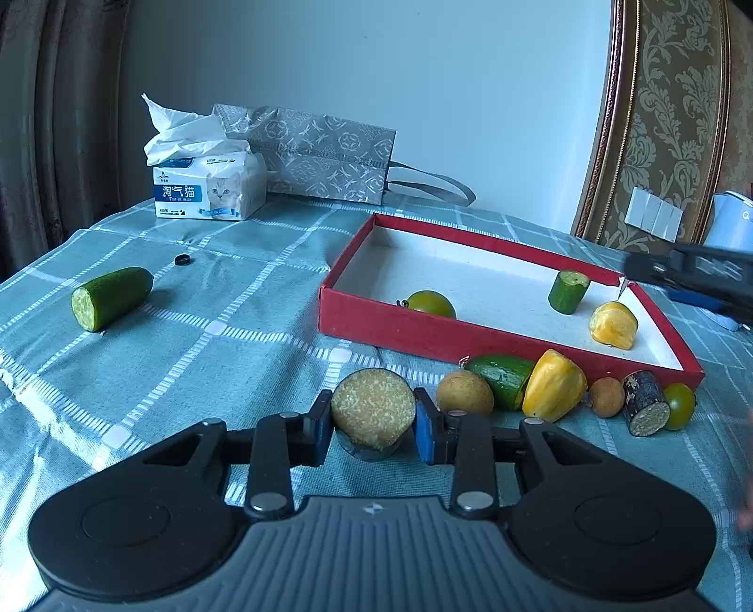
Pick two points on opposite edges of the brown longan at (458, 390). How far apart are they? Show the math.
Actual size: about 3.0 cm
Opposite edges: (436, 389), (493, 394)
Apparent size = sqrt((493 - 436)^2 + (394 - 389)^2) = 57 px
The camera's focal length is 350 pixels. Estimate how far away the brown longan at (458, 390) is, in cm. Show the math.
Depth = focal length * actual size / apparent size = 350 * 3.0 / 57 = 18.4 cm
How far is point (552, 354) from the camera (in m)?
0.17
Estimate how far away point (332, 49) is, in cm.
61.5
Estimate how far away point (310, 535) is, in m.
0.05
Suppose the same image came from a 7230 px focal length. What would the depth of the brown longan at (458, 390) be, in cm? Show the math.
Depth = focal length * actual size / apparent size = 7230 * 3.0 / 57 = 380.5 cm
